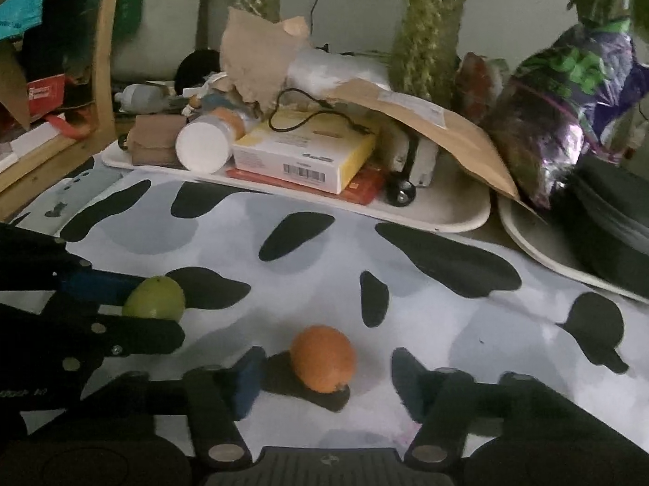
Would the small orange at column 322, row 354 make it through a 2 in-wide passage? Yes
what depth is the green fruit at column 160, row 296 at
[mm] 159 mm
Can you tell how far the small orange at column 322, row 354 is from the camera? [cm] 15.5 cm
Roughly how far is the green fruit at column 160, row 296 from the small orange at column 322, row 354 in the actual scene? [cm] 8.5 cm
